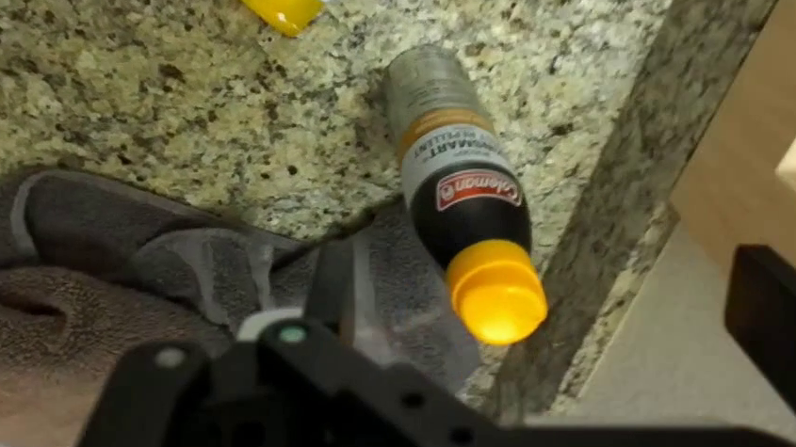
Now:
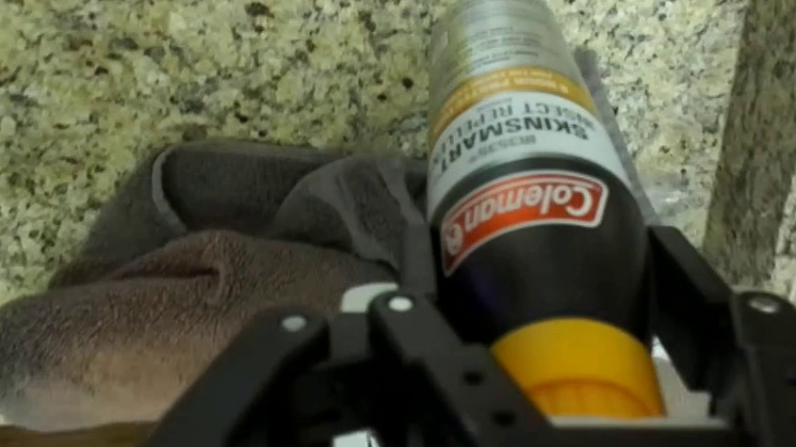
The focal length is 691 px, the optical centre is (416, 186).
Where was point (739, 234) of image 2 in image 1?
[535, 362]
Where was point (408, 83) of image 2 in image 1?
[293, 170]
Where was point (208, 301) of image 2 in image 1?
[49, 347]
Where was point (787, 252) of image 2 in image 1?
[566, 392]
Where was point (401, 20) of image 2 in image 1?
[302, 117]
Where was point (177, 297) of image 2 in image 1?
[16, 333]
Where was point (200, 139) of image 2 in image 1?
[75, 169]
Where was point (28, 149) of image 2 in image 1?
out of view
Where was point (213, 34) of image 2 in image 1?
[120, 80]
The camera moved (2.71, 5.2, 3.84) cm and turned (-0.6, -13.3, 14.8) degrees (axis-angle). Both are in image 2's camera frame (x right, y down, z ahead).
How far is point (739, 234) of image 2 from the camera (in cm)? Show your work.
In image 1: (535, 362)
Lens distortion: small
With the camera's turn undone = (535, 362) rotated by (0.6, 13.3, -14.8) degrees = (753, 307)
Parallax in y = 307 - 234 = 73 px
Pixels from centre = 307 - 186 = 121 px
Depth = (focal length × move down - pixels from centre × move ahead) / parallax = (691 × 5.2 - 121 × 3.84) / 73 = (3593.2 - 464.64) / 73 = 3128.56 / 73 = 42.9 cm
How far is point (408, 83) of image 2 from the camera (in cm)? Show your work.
In image 1: (293, 170)
Lens distortion: small
With the camera's turn undone = (293, 170) rotated by (0.6, 13.3, -14.8) degrees = (452, 174)
Parallax in y = 174 - 83 = 91 px
Pixels from centre = 174 - 186 = -12 px
Depth = (focal length × move down - pixels from centre × move ahead) / parallax = (691 × 5.2 - (-12) × 3.84) / 91 = (3593.2 - (-46.08)) / 91 = 3639.28 / 91 = 40.0 cm
